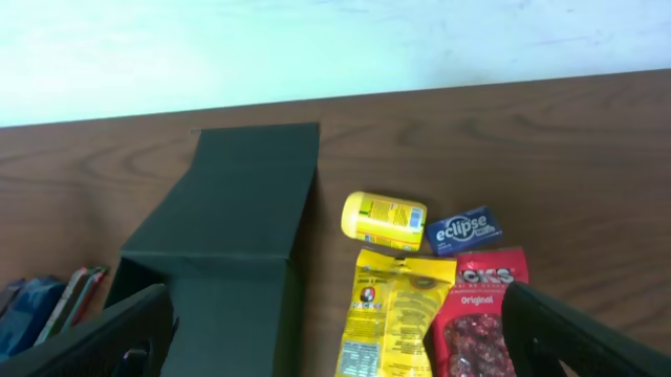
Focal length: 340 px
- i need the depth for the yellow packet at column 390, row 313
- Its depth is about 13.3 in.
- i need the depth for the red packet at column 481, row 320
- Its depth is about 13.2 in.
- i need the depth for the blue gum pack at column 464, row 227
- Its depth is about 15.4 in.
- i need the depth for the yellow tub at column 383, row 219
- Its depth is about 14.8 in.
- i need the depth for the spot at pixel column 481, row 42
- Its depth is about 19.0 in.
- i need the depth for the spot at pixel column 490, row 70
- Its depth is about 20.4 in.
